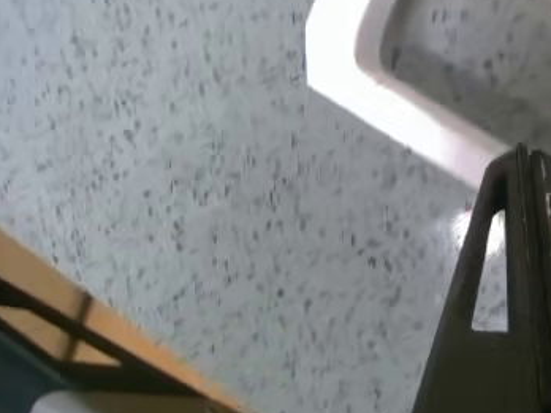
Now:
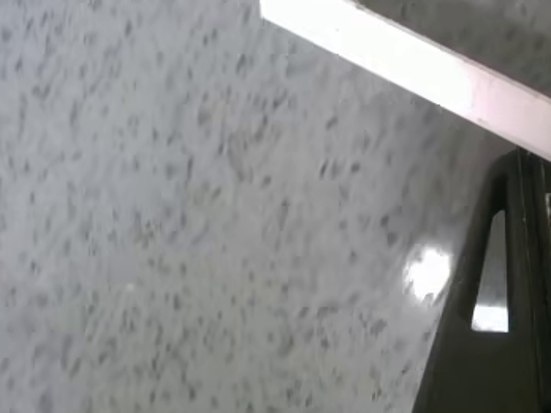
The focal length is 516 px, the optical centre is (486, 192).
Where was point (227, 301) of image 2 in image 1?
[339, 139]
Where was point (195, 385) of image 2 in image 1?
[306, 216]
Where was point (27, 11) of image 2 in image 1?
out of view
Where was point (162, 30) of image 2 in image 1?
out of view
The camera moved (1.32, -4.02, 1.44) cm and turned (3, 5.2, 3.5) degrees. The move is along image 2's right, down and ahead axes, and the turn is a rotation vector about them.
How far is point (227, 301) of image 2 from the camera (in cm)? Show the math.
Same point in image 1: (339, 139)
Lens distortion: small
Without the rotation = (339, 139) rotated by (-3, -5.2, -3.5) degrees = (285, 176)
Disparity in y = 176 − 301 = -125 px
Pixels from centre = 176 − 192 = -16 px
Depth = (focal length × move down − pixels from centre × move ahead) / disparity = (516 × (-4.02) − (-16) × 1.44) / (-125) = (-2074.32 − (-23.04)) / (-125) = -2051.28 / (-125) = 16.4 cm
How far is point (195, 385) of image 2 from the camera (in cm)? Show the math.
Same point in image 1: (306, 216)
Lens distortion: small
Without the rotation = (306, 216) rotated by (-3, -5.2, -3.5) degrees = (253, 257)
Disparity in y = 257 − 385 = -128 px
Pixels from centre = 257 − 192 = 65 px
Depth = (focal length × move down − pixels from centre × move ahead) / disparity = (516 × (-4.02) − 65 × 1.44) / (-128) = (-2074.32 − 93.6) / (-128) = -2167.92 / (-128) = 16.9 cm
